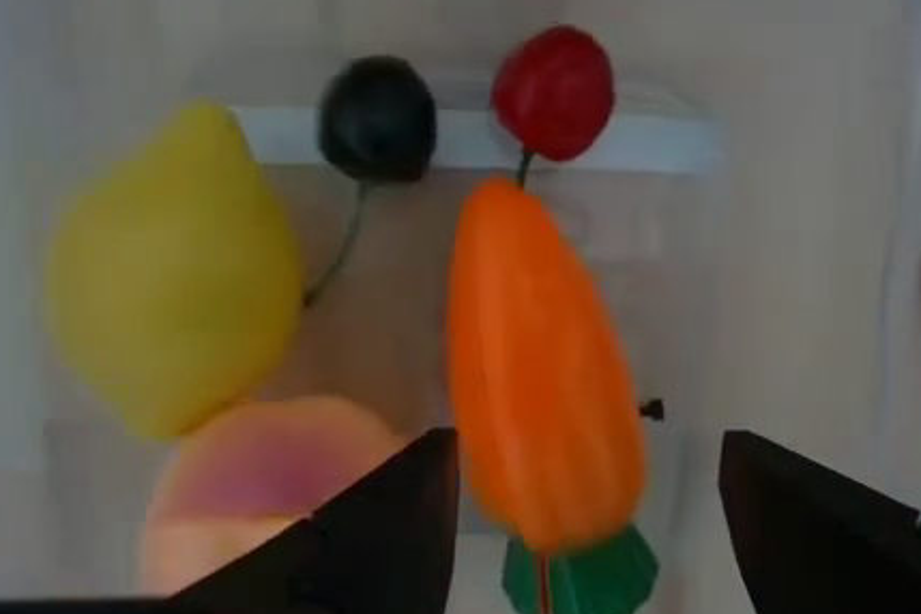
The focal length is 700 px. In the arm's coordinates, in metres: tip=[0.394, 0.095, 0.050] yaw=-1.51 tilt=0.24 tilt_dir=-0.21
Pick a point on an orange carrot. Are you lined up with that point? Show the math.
Orange carrot: pixel (537, 353)
Spot straight below the gripper: (583, 451)
Error right in the image: about -0.008 m
Error up in the image: about 0.018 m
Image right, in the arm's axes = (cos(yaw), sin(yaw)) = (cos(-1.51), sin(-1.51)) = (0.061, -0.998)
Image up, in the arm's axes = (-sin(yaw), cos(yaw)) = (0.998, 0.061)
Move = error right * image right + error up * image up = -0.008 * (0.061, -0.998) + 0.018 * (0.998, 0.061) = (0.017, 0.009) m
Goal = tip + move = (0.394, 0.095) + (0.017, 0.009) = (0.411, 0.104) m
Distance to move = sqrt(0.017^2 + 0.009^2) = 0.019 m
Lined up (within 0.02 m)? 0.019 < 0.02, so yes
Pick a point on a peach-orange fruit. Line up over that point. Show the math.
Peach-orange fruit: pixel (256, 481)
Spot straight below the gripper: (583, 451)
Error right in the image: about -0.056 m
Error up in the image: about -0.005 m
Image right, in the arm's axes = (cos(yaw), sin(yaw)) = (cos(-1.51), sin(-1.51)) = (0.061, -0.998)
Image up, in the arm's axes = (-sin(yaw), cos(yaw)) = (0.998, 0.061)
Move = error right * image right + error up * image up = -0.056 * (0.061, -0.998) + (-0.005) * (0.998, 0.061) = (-0.008, 0.056) m
Goal = tip + move = (0.394, 0.095) + (-0.008, 0.056) = (0.386, 0.151) m
Distance to move = sqrt((-0.008)^2 + 0.056^2) = 0.057 m
Lined up already (within 0.02 m)? 0.057 >= 0.02, so no
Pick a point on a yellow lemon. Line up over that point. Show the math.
Yellow lemon: pixel (170, 267)
Spot straight below the gripper: (583, 451)
Error right in the image: about -0.067 m
Error up in the image: about 0.032 m
Image right, in the arm's axes = (cos(yaw), sin(yaw)) = (cos(-1.51), sin(-1.51)) = (0.061, -0.998)
Image up, in the arm's axes = (-sin(yaw), cos(yaw)) = (0.998, 0.061)
Move = error right * image right + error up * image up = -0.067 * (0.061, -0.998) + 0.032 * (0.998, 0.061) = (0.028, 0.069) m
Goal = tip + move = (0.394, 0.095) + (0.028, 0.069) = (0.422, 0.164) m
Distance to move = sqrt(0.028^2 + 0.069^2) = 0.074 m
Lined up already (within 0.02 m)? 0.074 >= 0.02, so no
